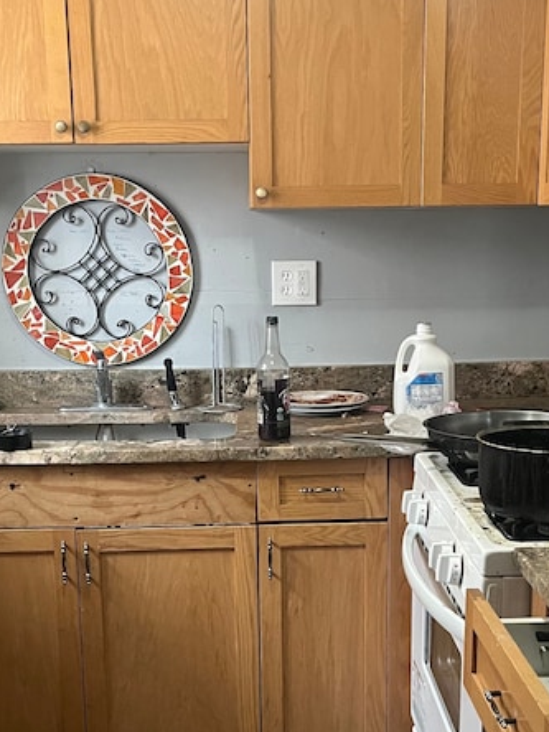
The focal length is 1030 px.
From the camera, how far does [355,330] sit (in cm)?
290

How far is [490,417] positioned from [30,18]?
55.6 inches

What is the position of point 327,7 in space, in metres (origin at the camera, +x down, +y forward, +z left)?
(-0.84, 2.52, -0.12)

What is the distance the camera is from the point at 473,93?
2550mm

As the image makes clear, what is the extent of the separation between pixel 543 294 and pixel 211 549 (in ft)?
3.97

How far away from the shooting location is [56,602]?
2380 millimetres

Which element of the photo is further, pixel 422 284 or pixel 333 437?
pixel 422 284

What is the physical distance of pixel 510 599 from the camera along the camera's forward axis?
158 cm

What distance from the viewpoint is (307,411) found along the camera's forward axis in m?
2.65

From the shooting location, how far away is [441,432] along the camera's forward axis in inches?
85.2

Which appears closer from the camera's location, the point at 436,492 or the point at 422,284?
the point at 436,492

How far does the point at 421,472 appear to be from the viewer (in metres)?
2.15

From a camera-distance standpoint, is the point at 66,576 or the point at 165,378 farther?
the point at 165,378

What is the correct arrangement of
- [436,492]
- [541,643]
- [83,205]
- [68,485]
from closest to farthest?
[541,643] → [436,492] → [68,485] → [83,205]

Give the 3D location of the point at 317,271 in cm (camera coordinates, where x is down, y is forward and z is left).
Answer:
(-26, 287, -12)

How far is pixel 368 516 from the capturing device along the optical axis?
2373 millimetres

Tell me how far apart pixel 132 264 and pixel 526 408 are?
3.73 ft

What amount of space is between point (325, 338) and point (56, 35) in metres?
1.03

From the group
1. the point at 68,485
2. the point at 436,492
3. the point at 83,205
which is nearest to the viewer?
the point at 436,492

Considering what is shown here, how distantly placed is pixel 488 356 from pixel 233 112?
0.99m

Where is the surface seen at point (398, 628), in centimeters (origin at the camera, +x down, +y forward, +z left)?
(62, 239, -29)

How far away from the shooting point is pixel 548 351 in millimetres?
2922

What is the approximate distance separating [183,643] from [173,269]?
103cm
